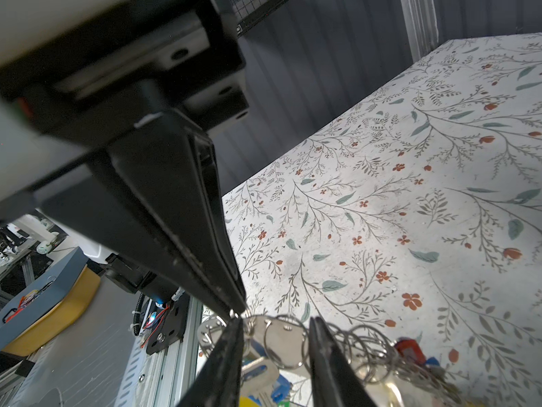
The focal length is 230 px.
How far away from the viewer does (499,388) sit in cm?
15.5

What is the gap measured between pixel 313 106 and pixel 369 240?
1.512 feet

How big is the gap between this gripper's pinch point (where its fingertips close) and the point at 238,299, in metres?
0.018

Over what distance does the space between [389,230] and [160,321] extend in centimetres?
38.7

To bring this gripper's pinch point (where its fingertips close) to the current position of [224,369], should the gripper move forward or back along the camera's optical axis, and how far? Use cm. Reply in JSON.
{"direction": "back", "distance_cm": 2.9}

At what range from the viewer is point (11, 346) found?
1.928 ft

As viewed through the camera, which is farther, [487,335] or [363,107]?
[363,107]

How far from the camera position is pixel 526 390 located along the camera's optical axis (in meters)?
0.149

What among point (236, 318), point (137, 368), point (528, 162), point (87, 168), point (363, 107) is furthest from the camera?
point (363, 107)

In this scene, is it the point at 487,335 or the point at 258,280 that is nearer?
the point at 487,335

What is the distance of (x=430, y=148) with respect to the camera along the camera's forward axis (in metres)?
0.336

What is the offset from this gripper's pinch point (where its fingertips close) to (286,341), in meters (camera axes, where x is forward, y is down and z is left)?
(0.018, 0.015, -0.007)

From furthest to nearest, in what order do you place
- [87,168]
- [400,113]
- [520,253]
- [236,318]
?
[400,113] > [520,253] > [236,318] > [87,168]

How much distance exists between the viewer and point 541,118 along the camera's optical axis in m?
0.267

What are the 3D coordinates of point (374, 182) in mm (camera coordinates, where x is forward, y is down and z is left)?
(354, -32, -163)

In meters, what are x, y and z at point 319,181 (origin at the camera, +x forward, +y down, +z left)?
(0.438, -0.041, -0.095)

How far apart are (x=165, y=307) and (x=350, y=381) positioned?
0.423 metres

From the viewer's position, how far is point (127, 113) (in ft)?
0.204

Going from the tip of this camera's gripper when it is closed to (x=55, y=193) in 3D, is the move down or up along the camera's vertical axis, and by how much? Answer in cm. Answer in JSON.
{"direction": "up", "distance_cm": 5.1}

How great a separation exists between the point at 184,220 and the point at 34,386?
2.377 ft

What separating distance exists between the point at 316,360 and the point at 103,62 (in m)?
0.110

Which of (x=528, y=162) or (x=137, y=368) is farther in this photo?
(x=137, y=368)

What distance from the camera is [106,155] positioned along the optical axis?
0.216ft

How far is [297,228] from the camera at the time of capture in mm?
381

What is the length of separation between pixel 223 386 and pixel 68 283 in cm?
75.0

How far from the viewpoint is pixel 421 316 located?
0.676ft

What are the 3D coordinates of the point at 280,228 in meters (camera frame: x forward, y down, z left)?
(0.405, 0.041, -0.018)
